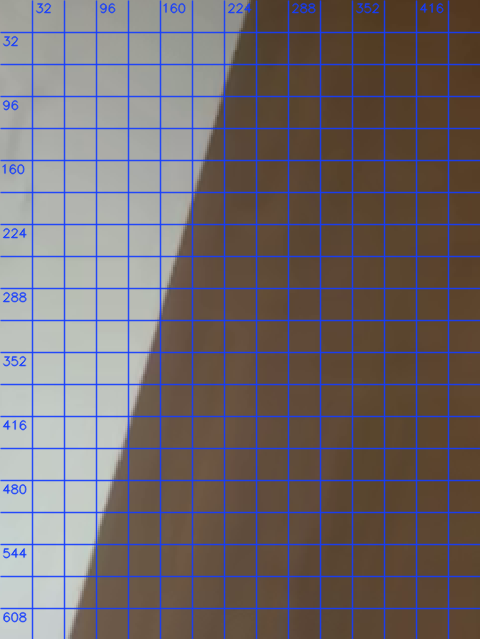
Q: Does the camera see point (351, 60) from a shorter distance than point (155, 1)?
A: yes
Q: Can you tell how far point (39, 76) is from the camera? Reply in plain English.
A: The camera's distance to point (39, 76) comes out to 59.3cm.
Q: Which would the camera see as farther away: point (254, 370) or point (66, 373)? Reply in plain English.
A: When point (254, 370) and point (66, 373) are compared by camera distance, the farther is point (66, 373).
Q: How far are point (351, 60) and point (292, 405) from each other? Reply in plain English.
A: The distance of point (351, 60) from point (292, 405) is about 20.1cm.
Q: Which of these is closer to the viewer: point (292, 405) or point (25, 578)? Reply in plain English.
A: Of point (292, 405) and point (25, 578), the shallower in depth is point (292, 405).
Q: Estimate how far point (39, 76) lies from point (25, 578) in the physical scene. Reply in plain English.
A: Straight-line distance, point (25, 578) to point (39, 76): 33.8cm.
